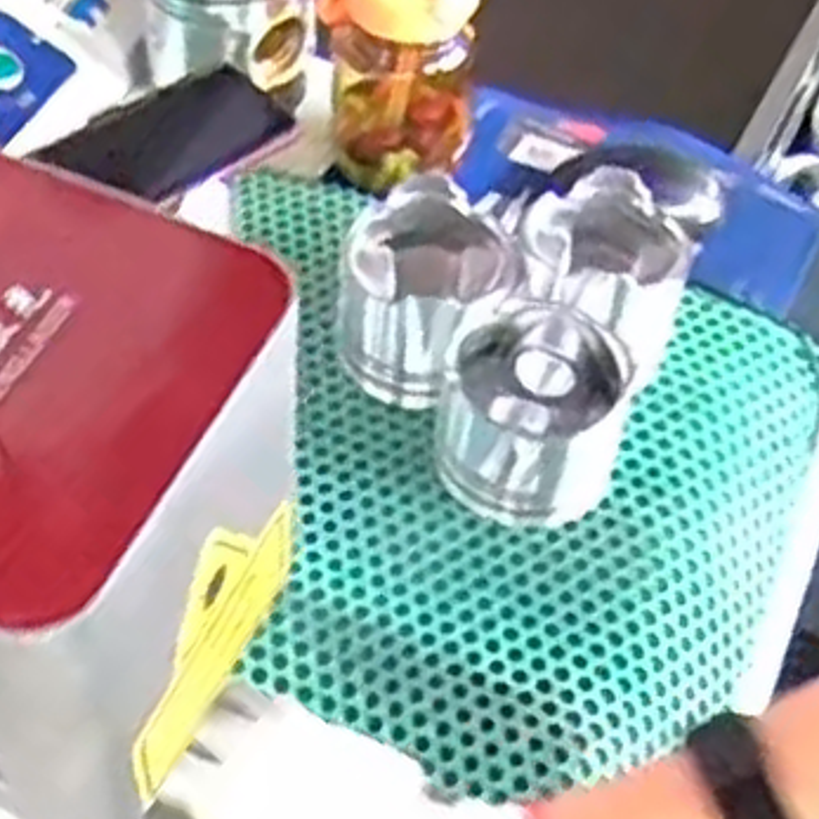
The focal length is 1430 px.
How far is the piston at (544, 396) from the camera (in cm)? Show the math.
Endpoints: (536, 298), (536, 528)
Physical span ≈ 12.0 cm
Apparent span = 528 - 298 = 230 px
Distance from the camera = focal length × physical span / apparent span = 1430 × 12.0 / 230 = 74.6 cm
